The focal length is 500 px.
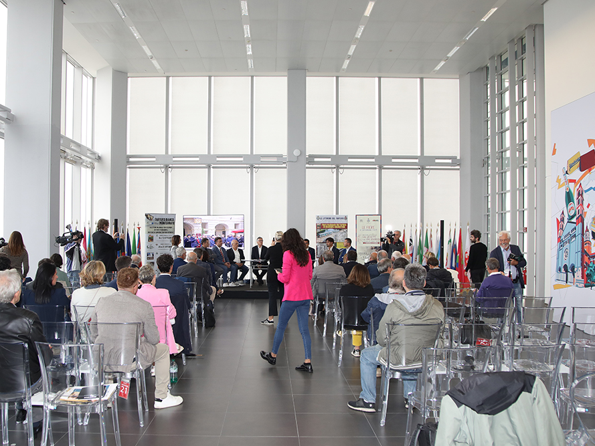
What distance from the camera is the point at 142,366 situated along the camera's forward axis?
3.87 m

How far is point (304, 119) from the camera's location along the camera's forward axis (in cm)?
1409

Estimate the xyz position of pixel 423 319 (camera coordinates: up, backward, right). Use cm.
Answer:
(-76, -395, 98)

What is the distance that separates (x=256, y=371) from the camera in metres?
5.39

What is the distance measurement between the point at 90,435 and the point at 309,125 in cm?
1239

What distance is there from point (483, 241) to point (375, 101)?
510 centimetres

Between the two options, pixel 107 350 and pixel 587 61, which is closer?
pixel 107 350

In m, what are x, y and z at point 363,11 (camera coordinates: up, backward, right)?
(4.36, -10.63, 1.33)

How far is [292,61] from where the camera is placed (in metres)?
13.5

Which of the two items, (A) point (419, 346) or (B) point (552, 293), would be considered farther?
(B) point (552, 293)

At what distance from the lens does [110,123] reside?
13.9 metres

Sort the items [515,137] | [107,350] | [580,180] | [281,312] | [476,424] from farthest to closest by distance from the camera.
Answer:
[515,137]
[580,180]
[281,312]
[107,350]
[476,424]

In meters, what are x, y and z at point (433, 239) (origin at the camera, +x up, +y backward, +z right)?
(-0.48, -15.05, 3.97)

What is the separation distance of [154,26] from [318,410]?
9.71 m

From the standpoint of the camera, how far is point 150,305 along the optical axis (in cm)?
413

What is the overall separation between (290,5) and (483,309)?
753 centimetres

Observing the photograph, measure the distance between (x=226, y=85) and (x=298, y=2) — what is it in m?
5.29

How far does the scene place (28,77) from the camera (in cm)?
944

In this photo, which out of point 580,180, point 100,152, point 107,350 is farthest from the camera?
point 100,152

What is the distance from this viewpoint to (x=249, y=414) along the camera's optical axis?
406 cm

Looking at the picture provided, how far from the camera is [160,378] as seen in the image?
4247mm

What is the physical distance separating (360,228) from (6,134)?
8.72 meters

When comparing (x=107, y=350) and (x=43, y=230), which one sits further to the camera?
(x=43, y=230)
